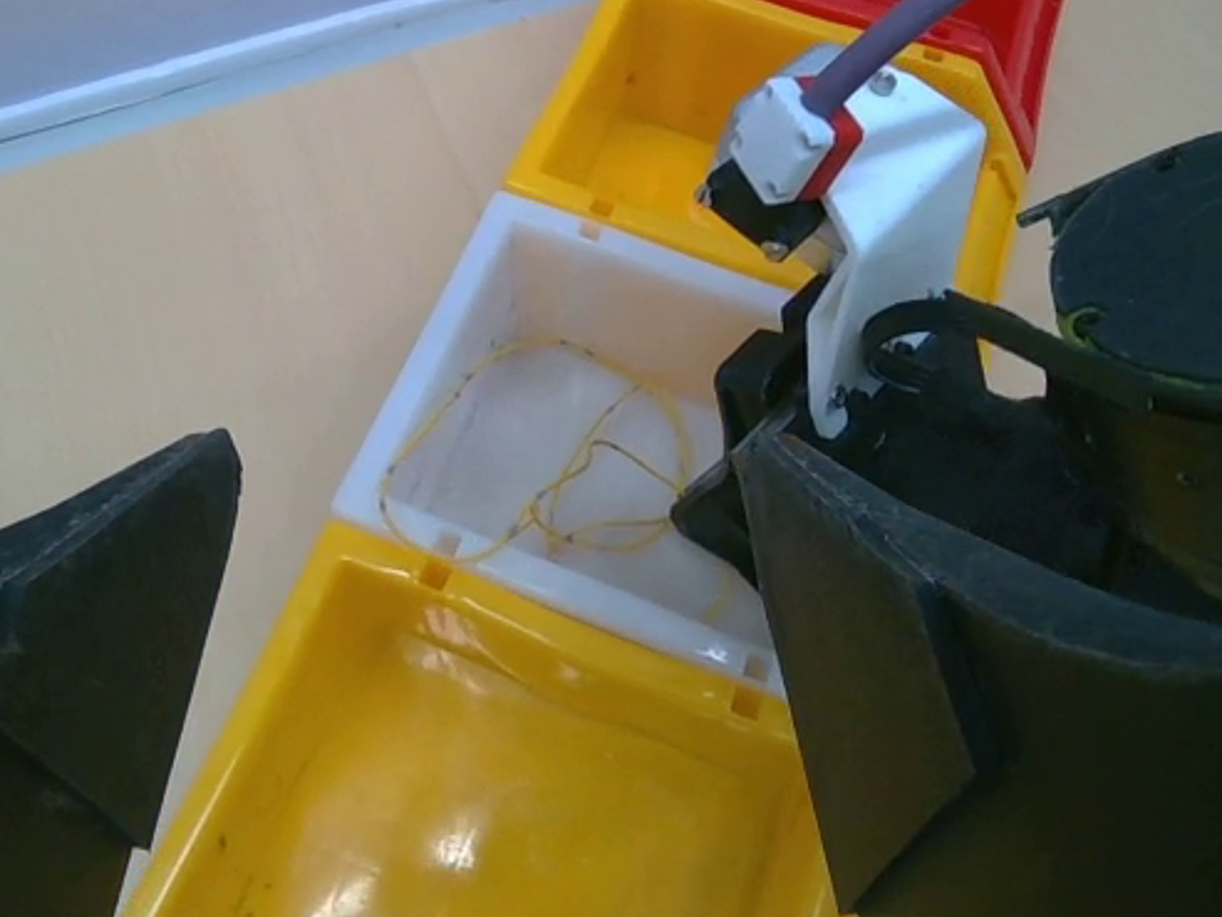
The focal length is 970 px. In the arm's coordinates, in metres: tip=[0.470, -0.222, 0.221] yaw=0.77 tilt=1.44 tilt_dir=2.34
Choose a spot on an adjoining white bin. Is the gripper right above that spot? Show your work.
Adjoining white bin: pixel (546, 276)
Spot straight below the gripper: (510, 707)
Gap right in the image ≈ 0.013 m
Gap up in the image ≈ 0.139 m
Image right, in the arm's axes = (cos(yaw), sin(yaw)) = (cos(0.77), sin(0.77)) = (0.718, 0.696)
Image up, in the arm's axes = (-sin(yaw), cos(yaw)) = (-0.696, 0.718)
Move = gap right × image right + gap up × image up = 0.013 × (0.718, 0.696) + 0.139 × (-0.696, 0.718) = (-0.087, 0.109) m
New position = tip + move = (0.470, -0.222) + (-0.087, 0.109) = (0.383, -0.113) m
Distance to move = √((-0.087)² + 0.109²) = 0.139 m
Lined up (within 0.02 m)? 0.139 ≥ 0.02, so no
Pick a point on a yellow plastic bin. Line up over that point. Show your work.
Yellow plastic bin: pixel (615, 152)
Spot straight below the gripper: (510, 707)
Gap right in the image ≈ 0.047 m
Gap up in the image ≈ 0.231 m
Image right, in the arm's axes = (cos(yaw), sin(yaw)) = (cos(0.77), sin(0.77)) = (0.718, 0.696)
Image up, in the arm's axes = (-sin(yaw), cos(yaw)) = (-0.696, 0.718)
Move = gap right × image right + gap up × image up = 0.047 × (0.718, 0.696) + 0.231 × (-0.696, 0.718) = (-0.127, 0.199) m
New position = tip + move = (0.470, -0.222) + (-0.127, 0.199) = (0.343, -0.023) m
Distance to move = √((-0.127)² + 0.199²) = 0.236 m
Lined up already (within 0.02 m)? 0.236 ≥ 0.02, so no
